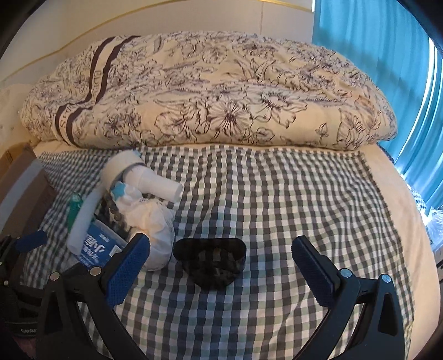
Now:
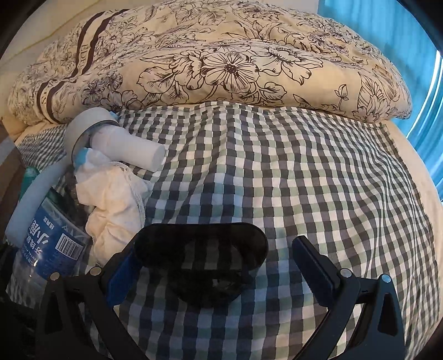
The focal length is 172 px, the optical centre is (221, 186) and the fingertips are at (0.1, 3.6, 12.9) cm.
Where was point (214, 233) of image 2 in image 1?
[218, 244]
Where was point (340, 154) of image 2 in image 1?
[313, 187]
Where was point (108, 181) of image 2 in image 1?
[148, 211]
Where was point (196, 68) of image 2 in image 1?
[203, 116]
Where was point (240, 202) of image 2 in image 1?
[234, 225]
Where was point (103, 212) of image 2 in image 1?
[143, 230]
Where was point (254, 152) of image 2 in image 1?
[245, 190]
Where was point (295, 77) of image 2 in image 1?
[282, 121]
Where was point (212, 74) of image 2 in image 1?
[215, 122]
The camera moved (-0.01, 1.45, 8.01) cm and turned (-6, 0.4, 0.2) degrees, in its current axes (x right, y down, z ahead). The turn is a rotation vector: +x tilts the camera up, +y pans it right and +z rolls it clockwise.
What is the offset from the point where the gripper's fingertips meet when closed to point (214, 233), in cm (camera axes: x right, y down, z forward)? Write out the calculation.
Same point in image 1: (218, 244)
Lens distortion: small
Without the rotation = (218, 244) rotated by (6, -0.4, -0.2) degrees = (217, 225)
Parallax in y = 225 - 233 = -8 px, too small to triangulate
Depth: about 11.1 cm
Right of the camera = (x - centre x) * depth / focal length = (214 - 221) * 11.1 / 172 = -0.5 cm
Down from the camera = (y - centre y) * depth / focal length = (233 - 186) * 11.1 / 172 = 3.0 cm
Offset = (right, down, depth) - fingertips = (-0.5, 3.0, 11.1) - (0.1, 3.6, 12.9) = (-0.6, -0.6, -1.8) cm
Between the fingers? yes
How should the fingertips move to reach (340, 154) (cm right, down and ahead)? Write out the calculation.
Same point in image 1: (313, 187)
Lens distortion: too large to triangulate
Depth: about 17.7 cm
Right of the camera: about 15.2 cm
Down from the camera: about -4.1 cm
Offset = (right, down, depth) - fingertips = (15.2, -4.1, 17.7) - (0.1, 3.6, 12.9) = (15.1, -7.7, 4.8) cm
Between the fingers? no
